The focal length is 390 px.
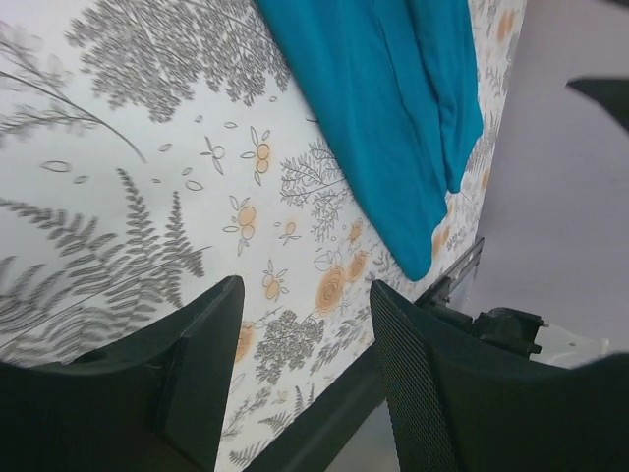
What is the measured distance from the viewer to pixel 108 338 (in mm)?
167

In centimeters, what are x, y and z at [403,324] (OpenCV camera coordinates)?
(2.4, 2.1, 9.7)

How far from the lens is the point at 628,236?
0.616 meters

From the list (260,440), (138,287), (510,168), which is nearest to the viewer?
(138,287)

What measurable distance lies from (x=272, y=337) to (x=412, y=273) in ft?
0.767

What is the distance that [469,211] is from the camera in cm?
63.2

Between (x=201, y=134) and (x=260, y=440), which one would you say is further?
(x=260, y=440)

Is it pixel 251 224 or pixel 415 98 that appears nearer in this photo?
pixel 251 224

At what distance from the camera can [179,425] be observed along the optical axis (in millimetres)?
78

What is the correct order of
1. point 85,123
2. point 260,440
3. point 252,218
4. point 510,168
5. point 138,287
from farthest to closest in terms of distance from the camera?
1. point 510,168
2. point 260,440
3. point 252,218
4. point 138,287
5. point 85,123

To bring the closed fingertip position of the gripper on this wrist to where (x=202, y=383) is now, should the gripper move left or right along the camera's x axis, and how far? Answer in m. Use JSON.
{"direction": "left", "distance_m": 0.024}

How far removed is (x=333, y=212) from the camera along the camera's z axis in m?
0.290

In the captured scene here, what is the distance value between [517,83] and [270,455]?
2.145 ft

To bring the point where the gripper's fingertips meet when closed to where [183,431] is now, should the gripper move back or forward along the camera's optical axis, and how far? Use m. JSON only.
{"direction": "back", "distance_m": 0.069}

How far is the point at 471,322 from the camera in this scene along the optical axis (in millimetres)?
516

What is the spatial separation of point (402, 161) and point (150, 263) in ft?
0.820

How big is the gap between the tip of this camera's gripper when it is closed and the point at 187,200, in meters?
0.073

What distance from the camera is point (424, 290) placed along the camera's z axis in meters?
0.536

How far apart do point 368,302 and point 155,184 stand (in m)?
0.270

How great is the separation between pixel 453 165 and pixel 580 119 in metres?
0.307

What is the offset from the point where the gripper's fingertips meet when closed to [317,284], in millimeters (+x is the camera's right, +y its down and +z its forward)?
(10, 17, 150)

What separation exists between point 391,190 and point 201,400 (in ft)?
0.937

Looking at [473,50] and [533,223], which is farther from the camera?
[533,223]

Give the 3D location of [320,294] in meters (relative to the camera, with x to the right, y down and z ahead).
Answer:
(0.011, 0.044, 0.308)

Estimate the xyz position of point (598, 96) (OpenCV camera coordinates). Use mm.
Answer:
(174, -85, 227)

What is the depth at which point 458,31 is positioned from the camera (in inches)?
14.50

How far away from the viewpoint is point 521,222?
2.310 ft
